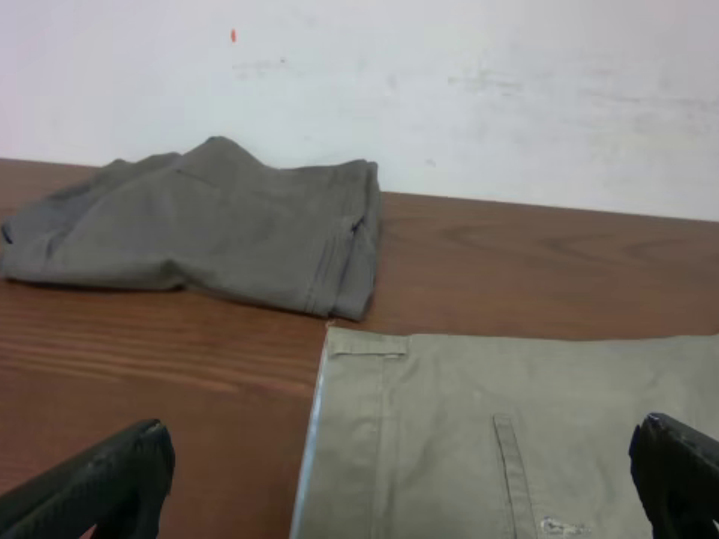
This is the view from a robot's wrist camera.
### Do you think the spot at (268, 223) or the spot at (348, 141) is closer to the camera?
spot at (268, 223)

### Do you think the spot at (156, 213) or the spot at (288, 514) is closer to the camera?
spot at (288, 514)

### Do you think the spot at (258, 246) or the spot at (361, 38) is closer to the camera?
spot at (258, 246)

